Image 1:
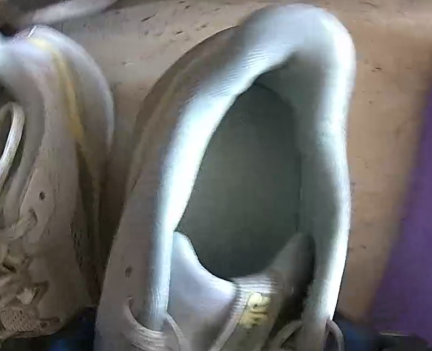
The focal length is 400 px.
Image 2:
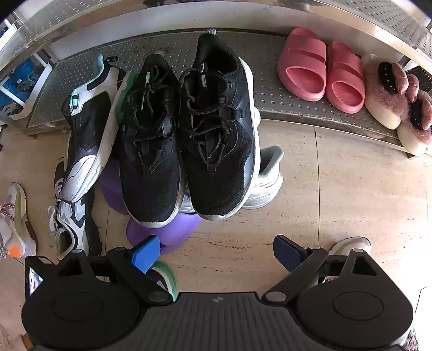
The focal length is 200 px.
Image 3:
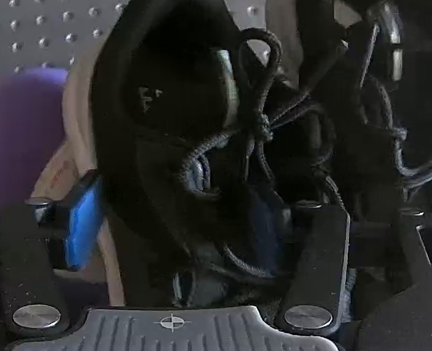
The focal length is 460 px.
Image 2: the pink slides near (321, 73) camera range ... 12.6 inches
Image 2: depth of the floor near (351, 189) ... 15.0 inches
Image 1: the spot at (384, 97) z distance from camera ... 6.7 inches
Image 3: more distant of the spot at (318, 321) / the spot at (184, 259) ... the spot at (184, 259)
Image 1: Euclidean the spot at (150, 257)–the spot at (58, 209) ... 2.8 inches
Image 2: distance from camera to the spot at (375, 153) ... 15.5 inches
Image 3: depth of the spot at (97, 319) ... 2.7 inches
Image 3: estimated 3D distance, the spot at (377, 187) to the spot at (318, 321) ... 3.8 inches
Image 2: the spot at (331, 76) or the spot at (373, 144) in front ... the spot at (331, 76)
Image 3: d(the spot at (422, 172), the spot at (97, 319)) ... 5.0 inches
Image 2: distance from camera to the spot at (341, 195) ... 14.9 inches
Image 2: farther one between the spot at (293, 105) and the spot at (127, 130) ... the spot at (293, 105)
